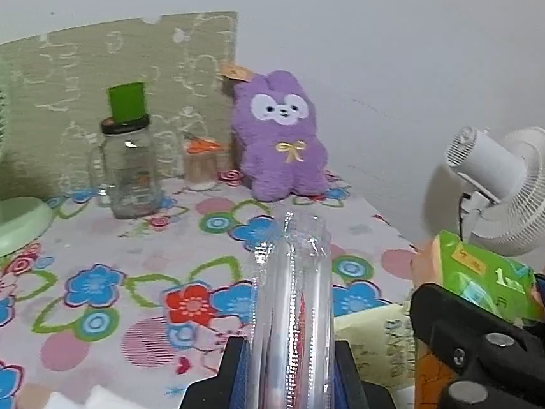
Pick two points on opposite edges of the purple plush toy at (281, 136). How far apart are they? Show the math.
True size ≈ 12.5 cm
Endpoints: (238, 144), (317, 130)
Size in the image = √((317 - 238)² + (144 - 130)²) = 80 px
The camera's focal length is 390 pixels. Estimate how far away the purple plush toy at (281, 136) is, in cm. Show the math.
Distance from the camera = focal length × true size / size in the image = 390 × 12.5 / 80 = 60.9 cm
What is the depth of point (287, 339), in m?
0.09
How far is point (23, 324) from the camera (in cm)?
34.3
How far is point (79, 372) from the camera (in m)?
0.30
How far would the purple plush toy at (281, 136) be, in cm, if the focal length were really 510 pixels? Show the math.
Distance from the camera = focal length × true size / size in the image = 510 × 12.5 / 80 = 79.7 cm
